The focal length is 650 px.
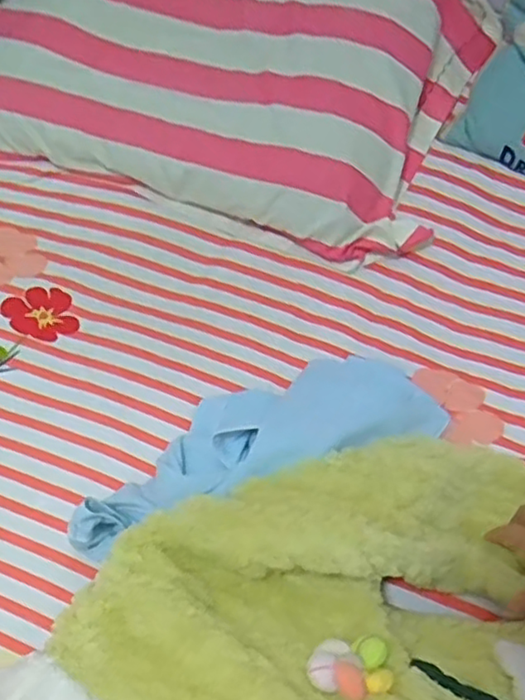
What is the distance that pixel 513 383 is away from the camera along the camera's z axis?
0.787 m

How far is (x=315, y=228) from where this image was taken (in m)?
0.850

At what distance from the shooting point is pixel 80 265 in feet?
2.894

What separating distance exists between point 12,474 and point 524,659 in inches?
22.04

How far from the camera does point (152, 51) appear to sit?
37.63 inches

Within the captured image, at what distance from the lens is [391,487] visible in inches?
25.37

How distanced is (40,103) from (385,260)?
53.7 cm

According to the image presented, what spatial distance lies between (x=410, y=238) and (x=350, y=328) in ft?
0.468

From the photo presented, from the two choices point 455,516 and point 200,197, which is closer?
point 455,516

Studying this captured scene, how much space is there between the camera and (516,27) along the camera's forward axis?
3.027ft

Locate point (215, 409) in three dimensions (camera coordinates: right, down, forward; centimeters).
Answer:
(-5.4, 6.9, 74.2)

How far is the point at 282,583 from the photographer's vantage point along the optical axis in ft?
1.956

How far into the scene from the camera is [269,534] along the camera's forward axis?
57.0cm

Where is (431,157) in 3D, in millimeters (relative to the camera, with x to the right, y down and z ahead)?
(231, -261, 937)

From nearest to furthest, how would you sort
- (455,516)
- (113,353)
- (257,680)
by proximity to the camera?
1. (257,680)
2. (455,516)
3. (113,353)

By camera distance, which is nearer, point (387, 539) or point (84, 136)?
point (387, 539)

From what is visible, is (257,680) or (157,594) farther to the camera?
(157,594)

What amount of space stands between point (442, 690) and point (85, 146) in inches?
30.96

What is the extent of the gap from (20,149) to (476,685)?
871 mm

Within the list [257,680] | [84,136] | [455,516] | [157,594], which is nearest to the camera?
[257,680]

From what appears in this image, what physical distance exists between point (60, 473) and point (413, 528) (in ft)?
1.295

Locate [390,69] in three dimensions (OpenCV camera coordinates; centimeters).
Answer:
(16.4, -35.9, 89.1)

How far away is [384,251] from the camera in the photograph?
2.777ft
